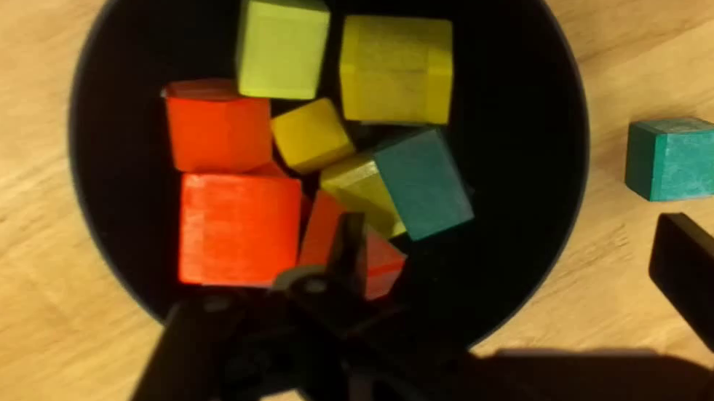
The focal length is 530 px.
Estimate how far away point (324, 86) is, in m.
0.228
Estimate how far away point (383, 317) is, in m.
0.095
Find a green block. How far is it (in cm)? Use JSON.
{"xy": [425, 183], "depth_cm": 20.7}
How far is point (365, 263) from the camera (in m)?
0.147
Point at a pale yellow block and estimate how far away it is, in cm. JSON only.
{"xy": [283, 50], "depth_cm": 18.8}
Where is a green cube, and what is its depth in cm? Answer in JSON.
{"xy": [686, 161], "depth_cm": 24.1}
